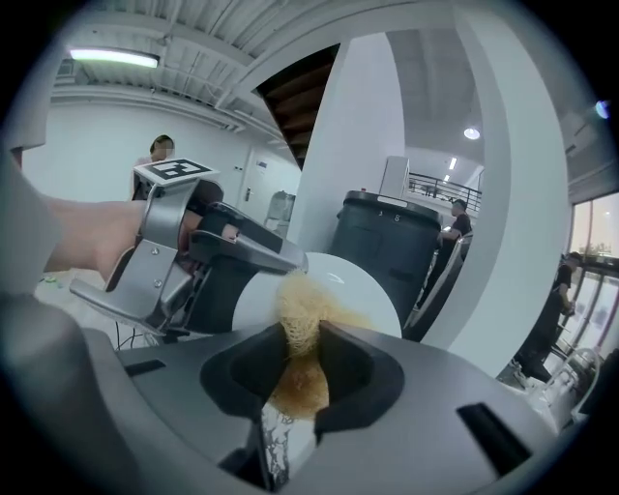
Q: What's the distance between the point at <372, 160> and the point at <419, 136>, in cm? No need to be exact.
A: 460 centimeters
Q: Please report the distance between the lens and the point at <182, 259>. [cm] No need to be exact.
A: 10 centimeters
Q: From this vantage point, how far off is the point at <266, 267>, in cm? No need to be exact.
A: 13 centimeters
